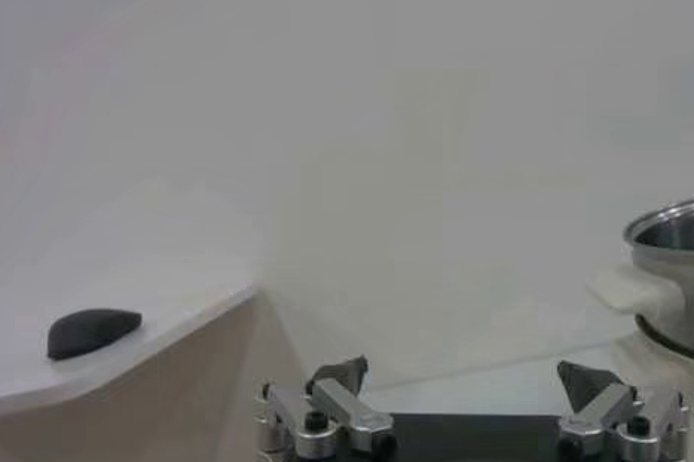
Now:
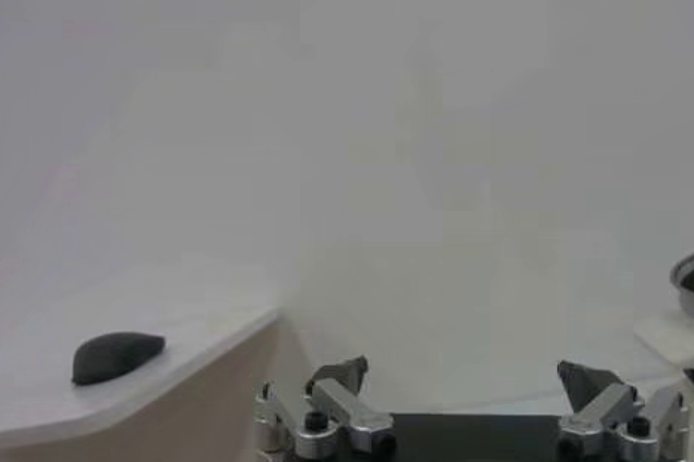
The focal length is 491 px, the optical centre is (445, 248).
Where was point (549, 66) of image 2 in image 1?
[513, 37]
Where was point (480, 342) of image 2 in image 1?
[455, 312]
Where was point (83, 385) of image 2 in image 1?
[59, 359]
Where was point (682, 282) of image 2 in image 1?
[636, 238]
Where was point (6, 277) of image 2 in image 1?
out of view
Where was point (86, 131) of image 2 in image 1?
[54, 113]
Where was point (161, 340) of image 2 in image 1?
[138, 317]
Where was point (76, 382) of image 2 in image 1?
[51, 357]
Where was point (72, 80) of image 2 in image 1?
[36, 61]
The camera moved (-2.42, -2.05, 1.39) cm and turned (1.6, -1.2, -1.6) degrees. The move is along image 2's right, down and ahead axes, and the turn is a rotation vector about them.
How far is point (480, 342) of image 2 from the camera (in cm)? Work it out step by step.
Match in image 1: (455, 312)
Lens distortion: small
Corrected for the turn = (455, 312) rotated by (-1.6, 1.2, 1.6) degrees = (463, 326)
Shift in x = 463 - 480 = -17 px
Pixels from centre = 463 - 445 = 18 px
Depth = (focal length * move right - pixels from centre * move ahead) / shift = (491 * (-2.42) - 18 * 1.39) / (-17) = (-1188.22 - 25.02) / (-17) = -1213.24 / (-17) = 71.4 cm
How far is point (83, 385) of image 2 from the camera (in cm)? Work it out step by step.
Match in image 1: (59, 359)
Lens distortion: small
Corrected for the turn = (59, 359) rotated by (-1.6, 1.2, 1.6) degrees = (70, 361)
Shift in y = 361 - 385 = -24 px
Pixels from centre = 361 - 248 = 113 px
Depth = (focal length * move down - pixels from centre * move ahead) / shift = (491 * (-2.05) - 113 * 1.39) / (-24) = (-1006.55 - 157.07) / (-24) = -1163.62 / (-24) = 48.5 cm
